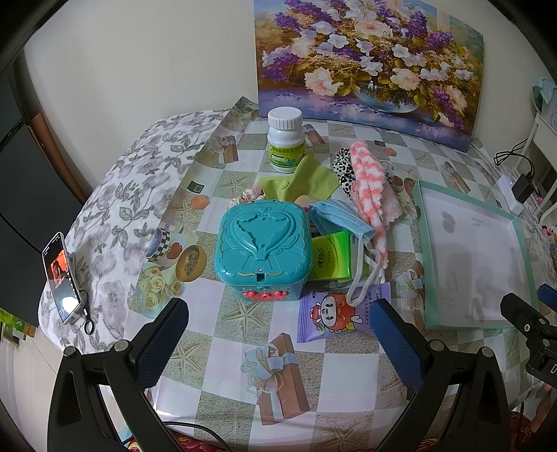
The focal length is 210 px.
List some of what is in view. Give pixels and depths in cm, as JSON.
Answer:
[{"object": "pink towel", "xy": [370, 194], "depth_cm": 24.7}, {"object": "blue face mask", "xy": [339, 217], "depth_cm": 22.4}]

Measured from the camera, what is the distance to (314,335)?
0.20m

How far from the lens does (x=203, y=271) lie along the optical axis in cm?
25.7

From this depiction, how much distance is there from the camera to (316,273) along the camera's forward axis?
0.722ft

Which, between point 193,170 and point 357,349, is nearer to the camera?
point 357,349

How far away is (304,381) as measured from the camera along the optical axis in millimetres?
184

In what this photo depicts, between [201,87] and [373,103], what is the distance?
0.49 meters

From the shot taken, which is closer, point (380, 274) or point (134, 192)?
point (380, 274)

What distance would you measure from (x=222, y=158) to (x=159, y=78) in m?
0.46

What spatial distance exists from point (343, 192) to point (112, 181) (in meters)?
0.53

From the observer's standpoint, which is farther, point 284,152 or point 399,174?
point 399,174

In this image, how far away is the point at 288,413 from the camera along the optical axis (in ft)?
0.54

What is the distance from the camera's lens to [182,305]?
0.10 metres

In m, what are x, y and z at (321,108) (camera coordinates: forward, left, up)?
(0.434, -0.105, 0.312)

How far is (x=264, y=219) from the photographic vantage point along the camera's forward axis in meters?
0.19

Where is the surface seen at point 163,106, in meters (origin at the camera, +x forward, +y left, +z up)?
(0.549, 0.388, 0.450)

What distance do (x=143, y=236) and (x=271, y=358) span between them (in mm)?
266

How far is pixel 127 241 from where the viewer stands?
296 mm
